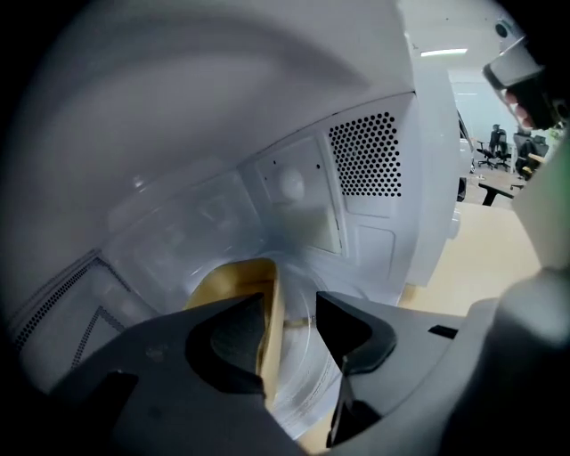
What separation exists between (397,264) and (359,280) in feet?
0.193

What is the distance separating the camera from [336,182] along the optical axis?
0.108 m

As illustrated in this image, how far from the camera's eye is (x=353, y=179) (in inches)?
3.73

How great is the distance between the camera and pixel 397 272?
0.103 meters

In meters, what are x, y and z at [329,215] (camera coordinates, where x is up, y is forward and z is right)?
(0.012, 0.134, 0.045)

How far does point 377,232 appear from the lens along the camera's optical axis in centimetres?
10.2

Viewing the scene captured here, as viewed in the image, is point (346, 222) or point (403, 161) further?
point (346, 222)

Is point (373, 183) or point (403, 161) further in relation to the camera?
point (373, 183)

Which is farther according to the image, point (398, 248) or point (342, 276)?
point (342, 276)

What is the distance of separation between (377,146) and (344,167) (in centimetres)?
3.0

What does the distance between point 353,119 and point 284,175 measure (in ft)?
0.314

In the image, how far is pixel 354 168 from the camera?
9.1cm

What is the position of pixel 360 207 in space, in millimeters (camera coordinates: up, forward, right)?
(16, 103, 61)

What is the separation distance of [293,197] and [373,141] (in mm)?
106

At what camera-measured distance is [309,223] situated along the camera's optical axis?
0.546 feet

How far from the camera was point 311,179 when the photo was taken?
127 millimetres

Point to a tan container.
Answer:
(234, 283)

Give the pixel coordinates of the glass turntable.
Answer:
(312, 375)

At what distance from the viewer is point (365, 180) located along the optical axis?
9.0cm
